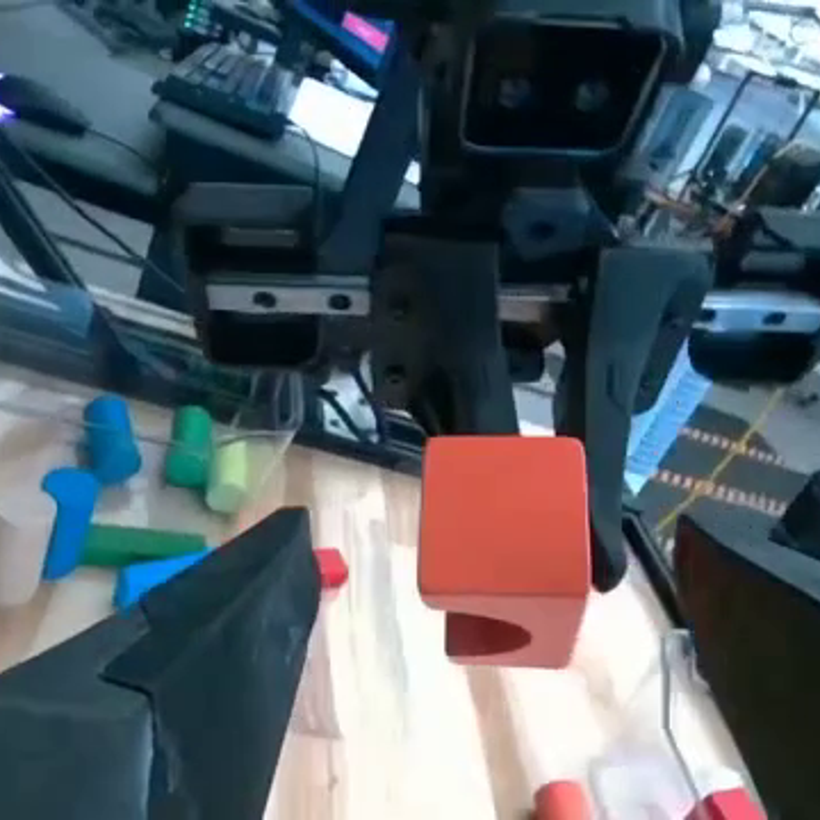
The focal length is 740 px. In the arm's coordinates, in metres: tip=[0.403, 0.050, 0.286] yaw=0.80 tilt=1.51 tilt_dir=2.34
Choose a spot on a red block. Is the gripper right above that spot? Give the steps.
Red block: pixel (342, 570)
Where the gripper would land: below the picture
Offset right in the picture ≈ 0.029 m
Offset up in the picture ≈ 0.332 m
Picture right, in the arm's axes = (cos(yaw), sin(yaw)) = (cos(0.80), sin(0.80)) = (0.697, 0.717)
Picture up, in the arm's axes = (-sin(yaw), cos(yaw)) = (-0.717, 0.697)
Move = offset right · picture right + offset up · picture up = 0.029 · (0.697, 0.717) + 0.332 · (-0.717, 0.697) = (-0.218, 0.252) m
Goal = tip + move = (0.403, 0.050) + (-0.218, 0.252) = (0.185, 0.302) m
Length of the move = √((-0.218)² + 0.252²) = 0.333 m
Lined up (within 0.02 m)? 0.333 ≥ 0.02, so no
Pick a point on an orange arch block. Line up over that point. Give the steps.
Orange arch block: pixel (504, 481)
Where the gripper would land: below the picture
Offset right in the picture ≈ 0.003 m
Offset up in the picture ≈ 0.024 m
Picture right, in the arm's axes = (cos(yaw), sin(yaw)) = (cos(0.80), sin(0.80)) = (0.697, 0.717)
Picture up, in the arm's axes = (-sin(yaw), cos(yaw)) = (-0.717, 0.697)
Move = offset right · picture right + offset up · picture up = 0.003 · (0.697, 0.717) + 0.024 · (-0.717, 0.697) = (-0.015, 0.019) m
Goal = tip + move = (0.403, 0.050) + (-0.015, 0.019) = (0.388, 0.069) m
Length of the move = √((-0.015)² + 0.019²) = 0.024 m
Lined up already (within 0.02 m)? 0.024 ≥ 0.02, so no
